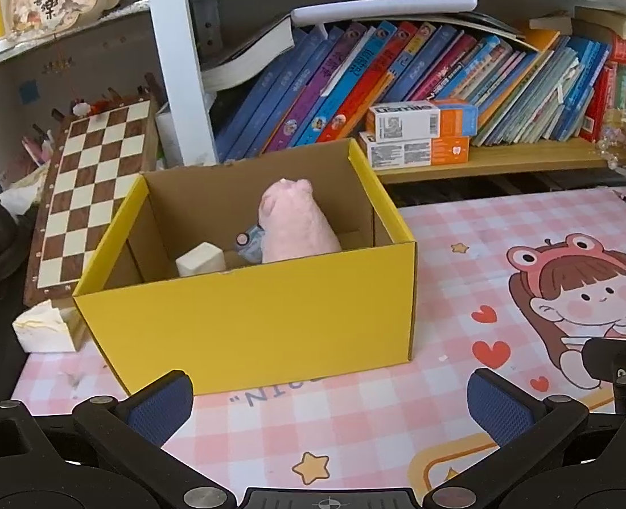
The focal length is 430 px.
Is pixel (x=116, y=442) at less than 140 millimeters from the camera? Yes
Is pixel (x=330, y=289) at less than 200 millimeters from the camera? No
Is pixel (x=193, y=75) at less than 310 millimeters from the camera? No
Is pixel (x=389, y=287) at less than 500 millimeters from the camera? Yes
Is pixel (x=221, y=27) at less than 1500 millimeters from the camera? Yes
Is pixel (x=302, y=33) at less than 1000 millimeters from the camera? Yes
